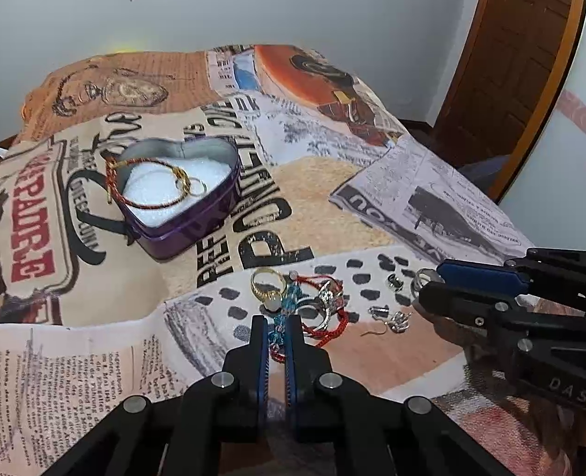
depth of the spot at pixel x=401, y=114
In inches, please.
Around 74.1 in.
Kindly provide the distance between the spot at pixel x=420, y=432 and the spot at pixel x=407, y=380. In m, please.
Roughly 0.065 m.
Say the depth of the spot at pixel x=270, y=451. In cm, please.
I'd estimate 8.5 cm.
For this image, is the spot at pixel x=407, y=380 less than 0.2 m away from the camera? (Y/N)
Y
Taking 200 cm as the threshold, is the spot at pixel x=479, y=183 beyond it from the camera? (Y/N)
N
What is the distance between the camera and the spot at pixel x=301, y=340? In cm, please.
Roughly 9.7 cm from the viewpoint.
